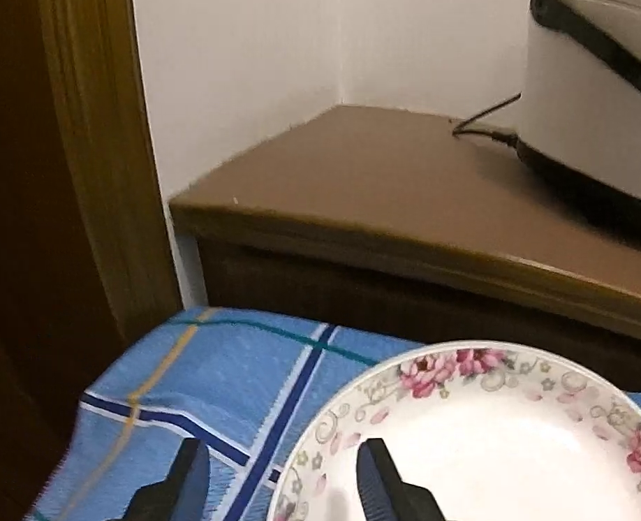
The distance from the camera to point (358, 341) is 9.0 in.
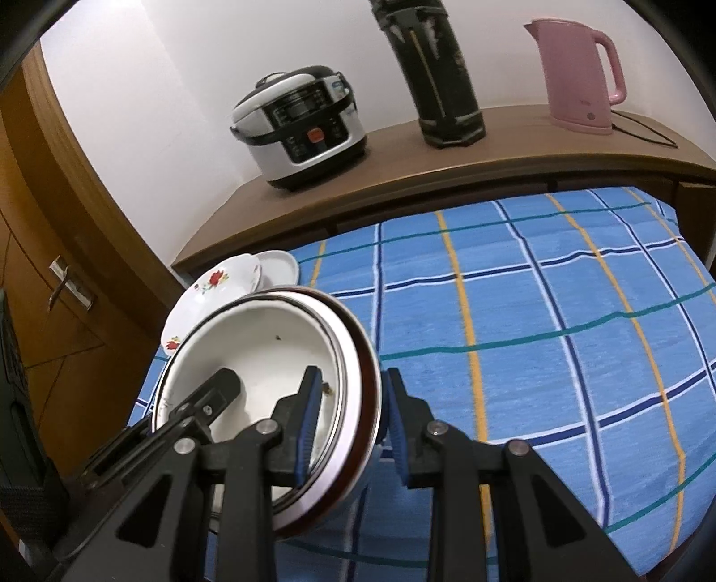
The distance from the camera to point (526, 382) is 6.2 in.
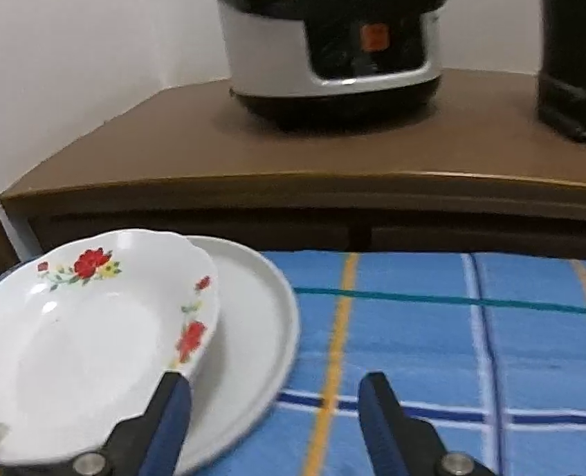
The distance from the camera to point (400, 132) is 13.7 in.
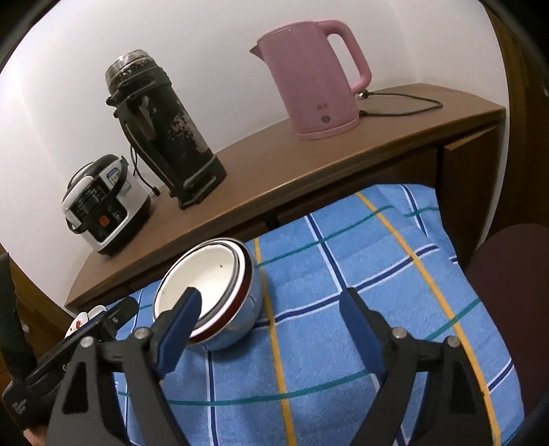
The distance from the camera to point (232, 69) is 18.3 in.
